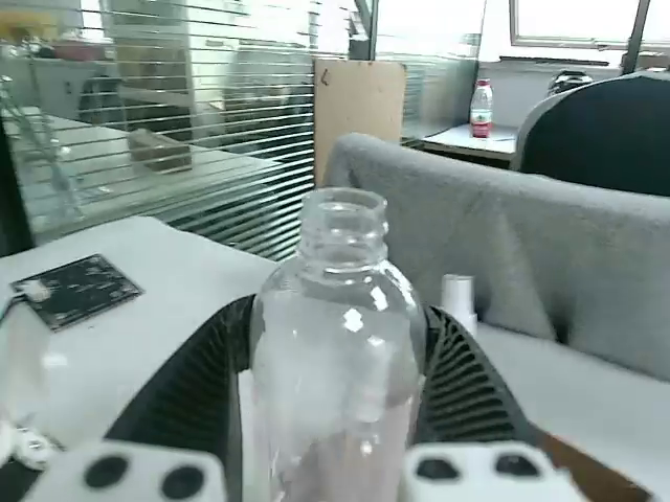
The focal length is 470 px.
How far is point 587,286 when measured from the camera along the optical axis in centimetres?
45.3

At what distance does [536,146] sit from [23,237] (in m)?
0.80

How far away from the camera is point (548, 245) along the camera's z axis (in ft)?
1.50

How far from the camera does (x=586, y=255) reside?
1.449ft

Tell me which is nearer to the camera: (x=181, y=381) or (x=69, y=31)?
(x=181, y=381)

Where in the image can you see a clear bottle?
(339, 345)

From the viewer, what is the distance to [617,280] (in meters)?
0.43

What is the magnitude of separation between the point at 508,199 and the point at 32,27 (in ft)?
2.36

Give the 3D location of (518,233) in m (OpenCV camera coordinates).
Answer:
(0.171, -0.018, 0.471)

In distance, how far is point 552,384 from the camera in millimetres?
473

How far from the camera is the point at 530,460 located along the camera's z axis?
0.08m

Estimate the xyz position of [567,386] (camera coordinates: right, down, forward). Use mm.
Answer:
(219, 134, 470)

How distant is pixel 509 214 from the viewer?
0.47m

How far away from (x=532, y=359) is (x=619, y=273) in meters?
0.13

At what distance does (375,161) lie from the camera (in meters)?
0.54

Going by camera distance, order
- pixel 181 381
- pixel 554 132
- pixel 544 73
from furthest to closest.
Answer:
pixel 544 73, pixel 554 132, pixel 181 381

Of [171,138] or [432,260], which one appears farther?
[171,138]
